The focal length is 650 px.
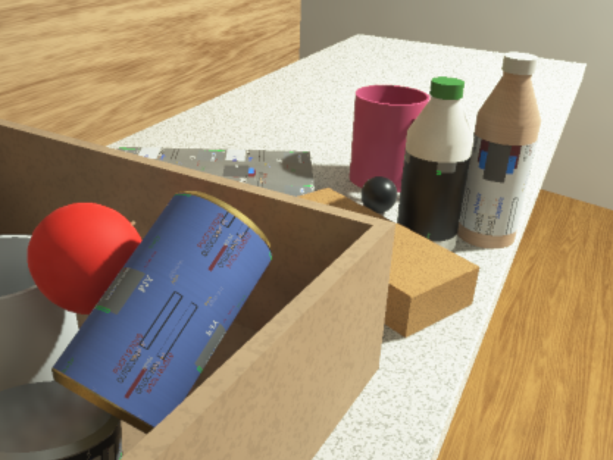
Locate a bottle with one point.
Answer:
[502, 156]

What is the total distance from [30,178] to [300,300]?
34.1 centimetres

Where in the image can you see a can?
(34, 447)

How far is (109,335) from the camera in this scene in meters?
0.318

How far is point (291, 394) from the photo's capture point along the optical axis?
1.102 ft

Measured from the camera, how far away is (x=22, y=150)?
55.8 cm

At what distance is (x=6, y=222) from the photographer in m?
0.611

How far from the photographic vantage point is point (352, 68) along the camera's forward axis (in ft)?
4.274

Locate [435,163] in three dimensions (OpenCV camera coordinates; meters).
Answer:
(0.117, -0.060, 0.588)

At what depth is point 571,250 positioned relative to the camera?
2.181 metres

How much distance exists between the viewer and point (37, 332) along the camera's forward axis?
1.337 feet

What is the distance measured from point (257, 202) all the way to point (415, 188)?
0.676 ft

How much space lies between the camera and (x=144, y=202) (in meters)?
0.510

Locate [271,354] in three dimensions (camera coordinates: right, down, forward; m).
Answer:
(-0.017, 0.059, 0.301)
